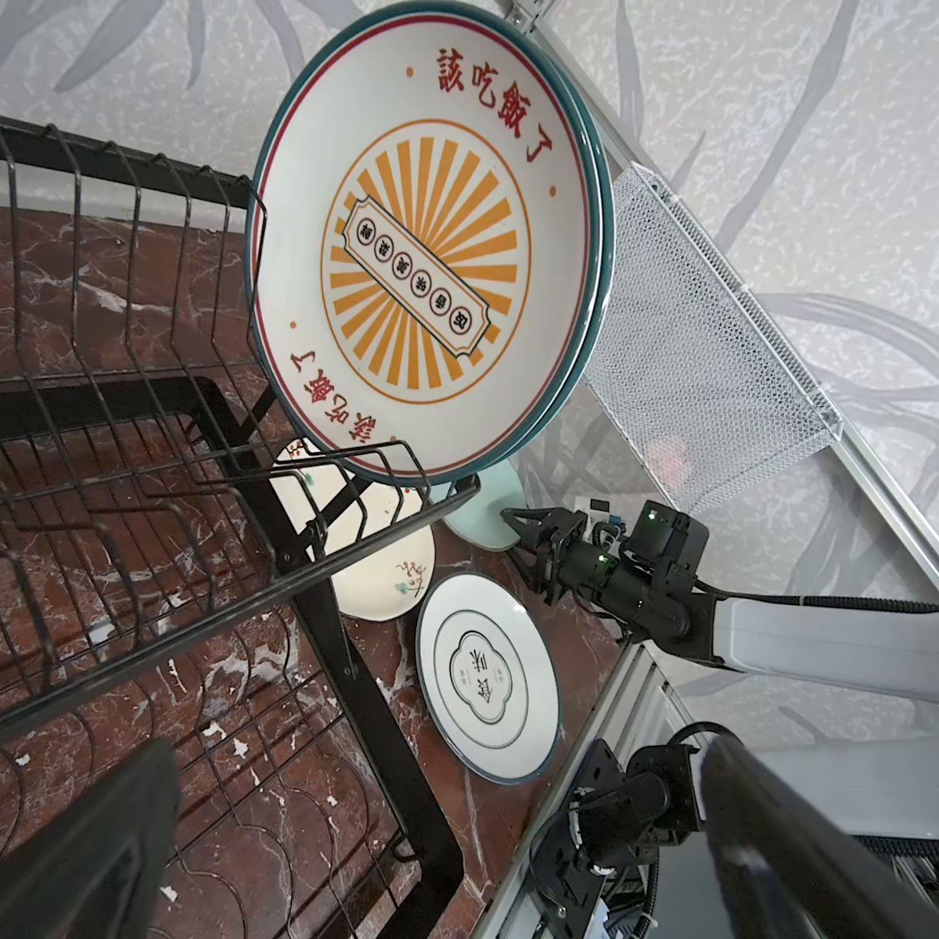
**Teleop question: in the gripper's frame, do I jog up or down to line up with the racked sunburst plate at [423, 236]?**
up

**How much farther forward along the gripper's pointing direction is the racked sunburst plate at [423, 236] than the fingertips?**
21.7 centimetres

